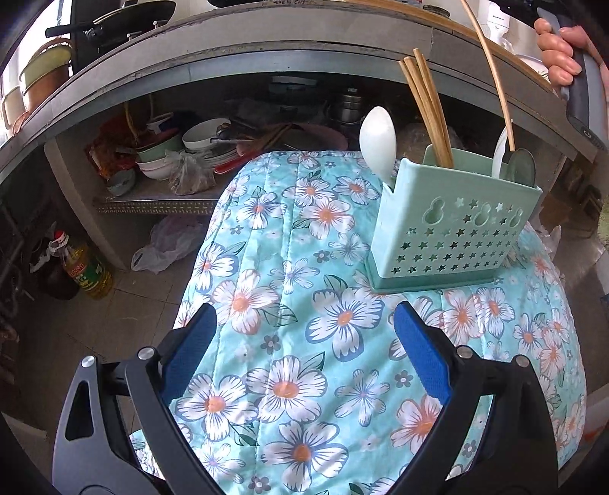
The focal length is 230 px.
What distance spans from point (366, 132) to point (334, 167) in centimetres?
20.4

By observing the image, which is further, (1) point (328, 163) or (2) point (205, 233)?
(2) point (205, 233)

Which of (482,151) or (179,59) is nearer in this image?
(179,59)

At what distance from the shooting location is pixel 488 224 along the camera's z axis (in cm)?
17.7

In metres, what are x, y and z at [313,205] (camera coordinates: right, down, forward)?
(0.011, -0.050, 0.313)

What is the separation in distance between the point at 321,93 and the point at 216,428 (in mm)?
840

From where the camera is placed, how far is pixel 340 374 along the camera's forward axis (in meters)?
0.177

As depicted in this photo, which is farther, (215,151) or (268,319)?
(215,151)

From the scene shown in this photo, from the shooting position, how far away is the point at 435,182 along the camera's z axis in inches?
5.85

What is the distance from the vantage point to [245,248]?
26.4cm

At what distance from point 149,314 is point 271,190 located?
0.729 m

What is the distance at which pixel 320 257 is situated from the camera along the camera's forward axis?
25.6 centimetres

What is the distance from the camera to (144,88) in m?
0.287

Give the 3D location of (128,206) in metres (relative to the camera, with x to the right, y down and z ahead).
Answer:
(-0.552, -0.113, 0.570)

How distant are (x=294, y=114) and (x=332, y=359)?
2.299 feet

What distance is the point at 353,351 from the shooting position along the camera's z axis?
0.190 meters

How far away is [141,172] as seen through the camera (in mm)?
620
